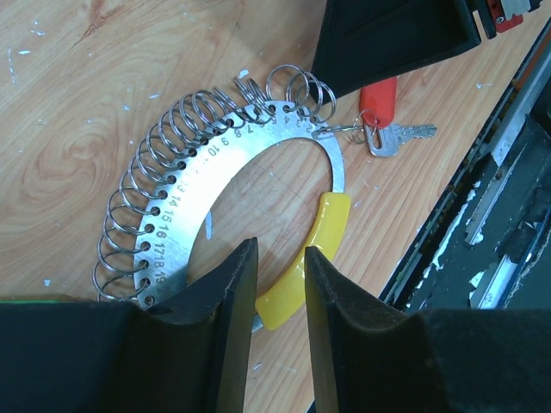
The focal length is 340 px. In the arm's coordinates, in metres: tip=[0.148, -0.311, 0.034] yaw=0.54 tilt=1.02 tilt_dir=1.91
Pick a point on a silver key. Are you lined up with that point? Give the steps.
Silver key: at (394, 135)
Spot straight below the gripper: (265, 250)
Error right in the picture ≈ 0.077 m
Error up in the picture ≈ 0.070 m
Picture right, in the arm's axes = (cos(yaw), sin(yaw)) = (cos(0.54), sin(0.54)) = (0.858, 0.514)
Picture up, in the arm's axes = (-sin(yaw), cos(yaw)) = (-0.514, 0.858)
Move = error right · picture right + error up · picture up = 0.077 · (0.858, 0.514) + 0.070 · (-0.514, 0.858) = (0.030, 0.100) m
Target = tip + move = (0.148, -0.311) + (0.030, 0.100) = (0.178, -0.211) m
Distance to move = √(0.030² + 0.100²) = 0.104 m
Lined up (within 0.02 m)? 0.104 ≥ 0.02, so no
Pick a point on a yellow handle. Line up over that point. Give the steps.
Yellow handle: at (284, 298)
Spot straight below the gripper: (265, 250)
Error right in the picture ≈ 0.009 m
Error up in the picture ≈ -0.023 m
Picture right, in the arm's axes = (cos(yaw), sin(yaw)) = (cos(0.54), sin(0.54)) = (0.858, 0.514)
Picture up, in the arm's axes = (-sin(yaw), cos(yaw)) = (-0.514, 0.858)
Move = error right · picture right + error up · picture up = 0.009 · (0.858, 0.514) + (-0.023) · (-0.514, 0.858) = (0.020, -0.015) m
Target = tip + move = (0.148, -0.311) + (0.020, -0.015) = (0.168, -0.326) m
Distance to move = √(0.020² + (-0.015)²) = 0.025 m
Lined up before moving (within 0.02 m)? 0.025 ≥ 0.02, so no
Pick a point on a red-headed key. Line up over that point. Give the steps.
Red-headed key: at (377, 96)
Spot straight below the gripper: (265, 250)
Error right in the picture ≈ 0.063 m
Error up in the picture ≈ 0.090 m
Picture right, in the arm's axes = (cos(yaw), sin(yaw)) = (cos(0.54), sin(0.54)) = (0.858, 0.514)
Picture up, in the arm's axes = (-sin(yaw), cos(yaw)) = (-0.514, 0.858)
Move = error right · picture right + error up · picture up = 0.063 · (0.858, 0.514) + 0.090 · (-0.514, 0.858) = (0.008, 0.110) m
Target = tip + move = (0.148, -0.311) + (0.008, 0.110) = (0.156, -0.201) m
Distance to move = √(0.008² + 0.110²) = 0.110 m
Lined up before moving (within 0.02 m)? 0.110 ≥ 0.02, so no
